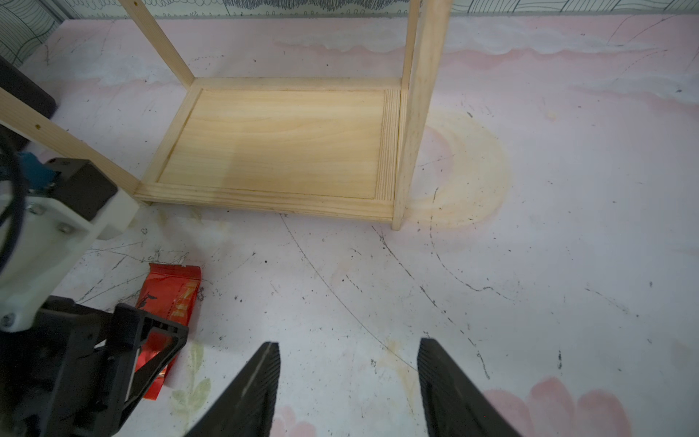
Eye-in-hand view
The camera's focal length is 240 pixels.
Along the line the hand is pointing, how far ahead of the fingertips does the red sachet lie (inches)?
4.8 inches
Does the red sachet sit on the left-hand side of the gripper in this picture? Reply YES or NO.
YES
